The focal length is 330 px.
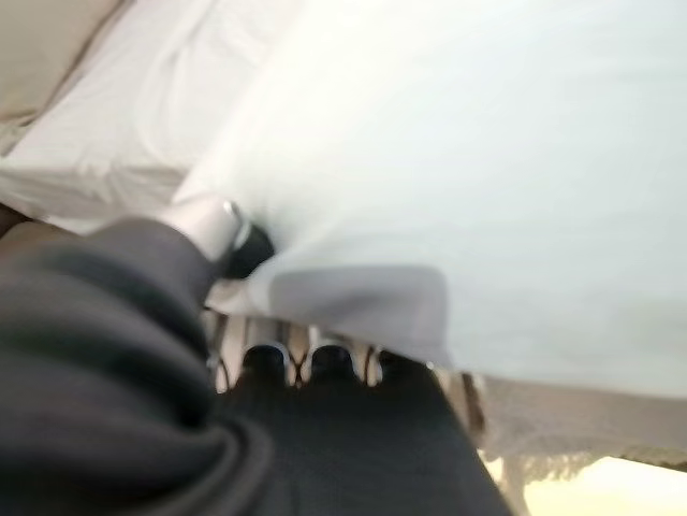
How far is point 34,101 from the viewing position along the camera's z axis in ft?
1.929

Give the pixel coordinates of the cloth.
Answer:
[483, 162]
